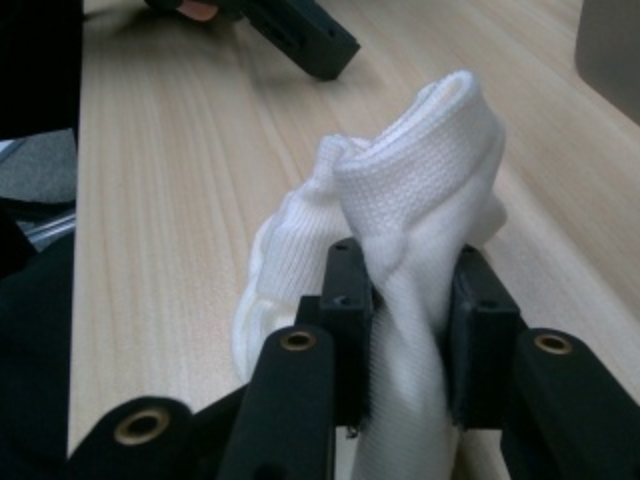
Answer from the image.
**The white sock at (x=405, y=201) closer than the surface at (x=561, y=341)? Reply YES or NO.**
NO

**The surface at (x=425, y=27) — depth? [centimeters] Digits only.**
19.2

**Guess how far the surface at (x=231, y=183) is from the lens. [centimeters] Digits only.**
16.4

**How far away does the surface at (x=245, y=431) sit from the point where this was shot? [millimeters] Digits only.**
54

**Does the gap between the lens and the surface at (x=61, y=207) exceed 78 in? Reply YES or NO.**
NO

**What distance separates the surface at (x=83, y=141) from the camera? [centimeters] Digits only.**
20.1

